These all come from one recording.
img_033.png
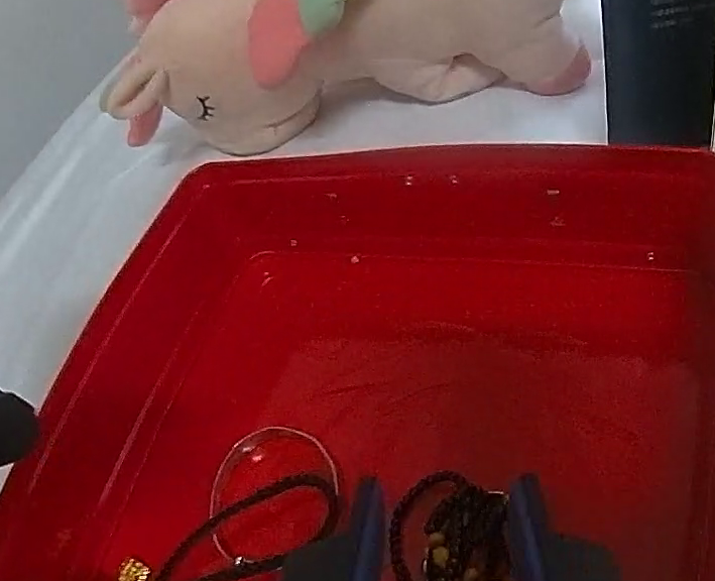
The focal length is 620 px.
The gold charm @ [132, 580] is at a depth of 9.3 in.
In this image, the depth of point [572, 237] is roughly 9.9 in.
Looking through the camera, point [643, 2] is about 8.7 in away.
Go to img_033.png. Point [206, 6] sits 13.0 in from the camera.
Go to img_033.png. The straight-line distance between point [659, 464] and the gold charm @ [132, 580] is 8.6 in.
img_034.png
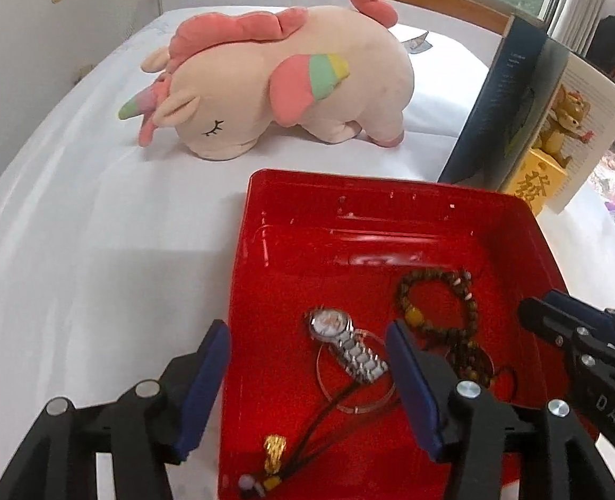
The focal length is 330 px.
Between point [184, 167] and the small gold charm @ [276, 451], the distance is 11.2 in.
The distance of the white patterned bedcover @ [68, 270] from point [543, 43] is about 19.8 in.
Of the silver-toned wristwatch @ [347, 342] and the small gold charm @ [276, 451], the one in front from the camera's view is the small gold charm.
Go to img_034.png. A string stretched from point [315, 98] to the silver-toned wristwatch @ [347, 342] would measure 8.0 in.
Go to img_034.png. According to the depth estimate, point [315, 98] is 10.4 in from the camera.
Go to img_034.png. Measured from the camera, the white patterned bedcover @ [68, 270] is 9.5 in away.
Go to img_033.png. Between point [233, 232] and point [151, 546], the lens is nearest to point [151, 546].
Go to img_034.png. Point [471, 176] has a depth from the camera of 13.4 in.
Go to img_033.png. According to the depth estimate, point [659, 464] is 7.6 in from the camera.
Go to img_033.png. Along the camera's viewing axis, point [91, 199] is 18.7 in out.
